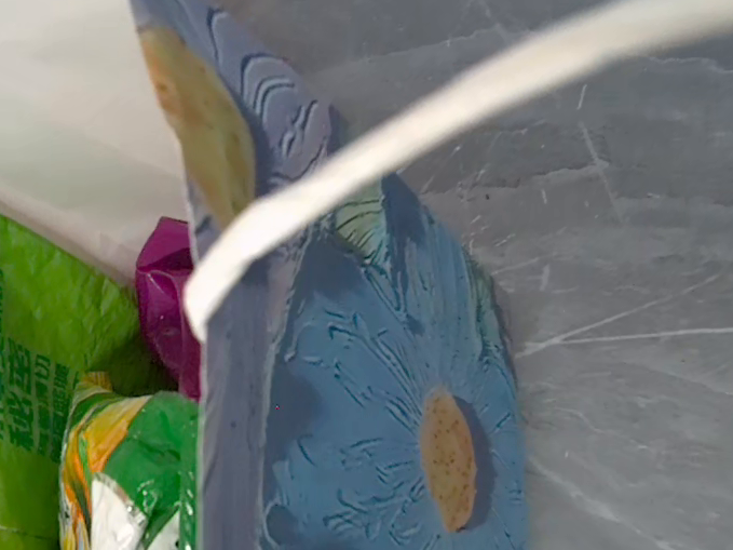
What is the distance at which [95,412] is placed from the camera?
0.177m

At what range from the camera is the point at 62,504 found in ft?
0.556

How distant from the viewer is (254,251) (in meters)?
0.095

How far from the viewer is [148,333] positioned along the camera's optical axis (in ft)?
0.731

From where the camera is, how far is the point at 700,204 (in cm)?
35.5

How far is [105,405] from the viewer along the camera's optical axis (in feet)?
0.588

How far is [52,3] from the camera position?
0.132 metres

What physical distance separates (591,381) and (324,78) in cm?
20.1

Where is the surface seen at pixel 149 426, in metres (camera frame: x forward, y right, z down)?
(0.157, -0.050, 0.032)

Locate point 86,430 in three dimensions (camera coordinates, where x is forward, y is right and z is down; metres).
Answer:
(0.170, -0.070, 0.036)

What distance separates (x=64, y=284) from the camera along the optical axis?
0.208 m

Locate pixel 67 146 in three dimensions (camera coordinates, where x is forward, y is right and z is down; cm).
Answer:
(17.7, -7.7, -3.1)

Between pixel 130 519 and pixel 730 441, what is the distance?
26.4 centimetres

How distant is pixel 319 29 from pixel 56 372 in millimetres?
279

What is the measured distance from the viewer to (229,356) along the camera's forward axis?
89mm
